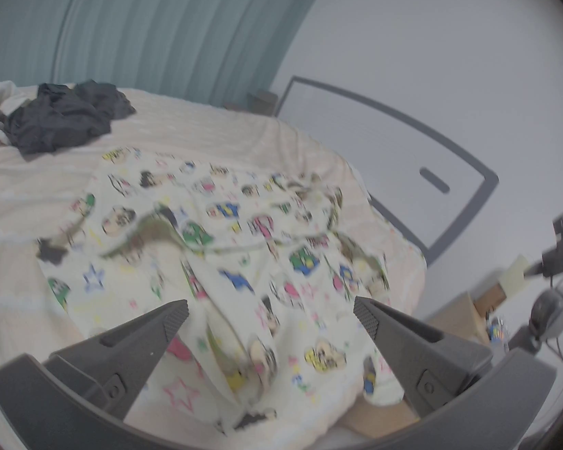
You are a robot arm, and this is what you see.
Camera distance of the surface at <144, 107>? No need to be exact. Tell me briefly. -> 50 centimeters, roughly.
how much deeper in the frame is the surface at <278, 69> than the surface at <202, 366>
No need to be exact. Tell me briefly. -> 117 centimeters more distance.
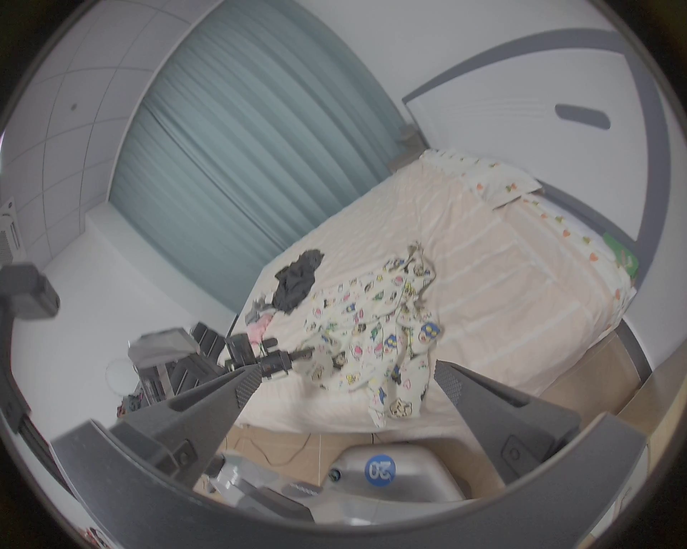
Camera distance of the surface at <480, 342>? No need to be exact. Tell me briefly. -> 31 centimeters, roughly.
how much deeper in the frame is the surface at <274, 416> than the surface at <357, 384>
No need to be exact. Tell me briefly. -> 12 centimeters more distance.
